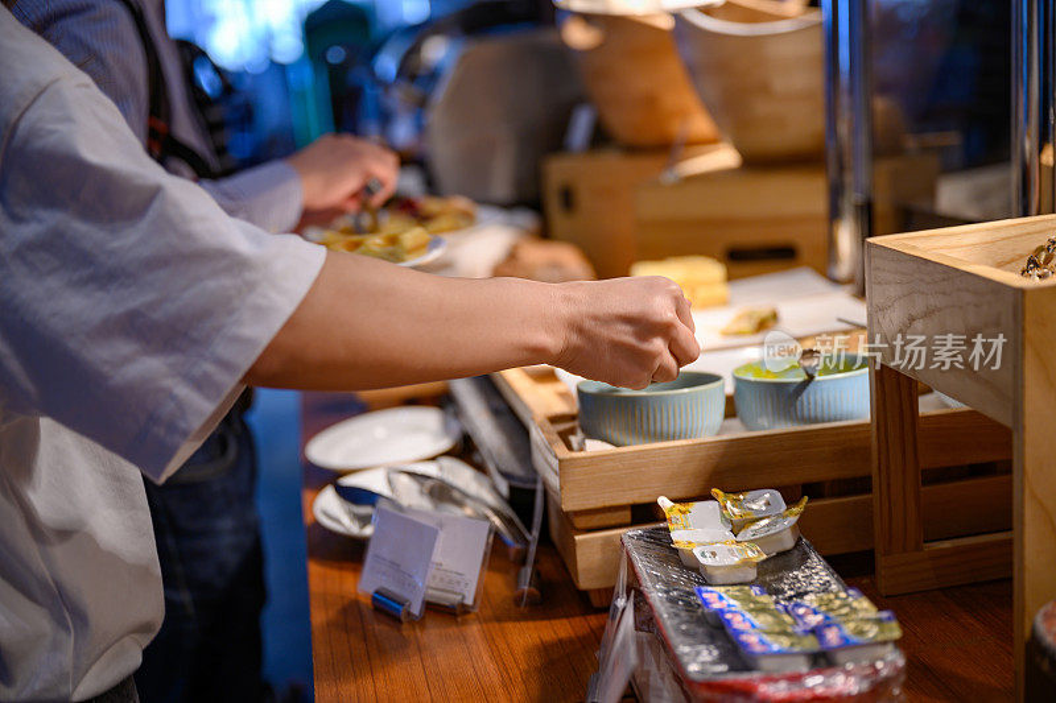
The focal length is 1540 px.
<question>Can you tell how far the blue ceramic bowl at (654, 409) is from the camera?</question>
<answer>Approximately 1.26 meters</answer>
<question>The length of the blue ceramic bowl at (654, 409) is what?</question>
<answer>Approximately 0.12 meters</answer>
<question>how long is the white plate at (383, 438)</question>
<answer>Approximately 0.17 meters</answer>
